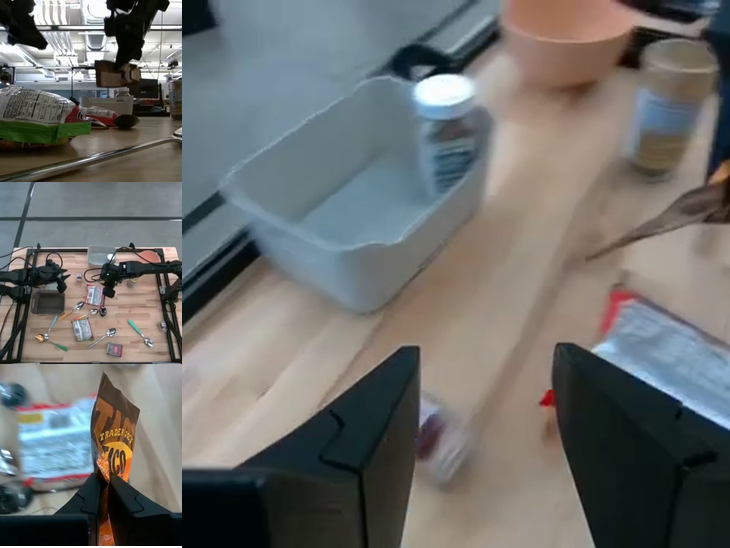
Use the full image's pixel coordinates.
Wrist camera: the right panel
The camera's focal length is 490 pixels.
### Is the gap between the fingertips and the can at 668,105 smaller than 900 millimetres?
Yes.

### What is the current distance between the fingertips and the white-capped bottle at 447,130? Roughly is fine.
12 inches.

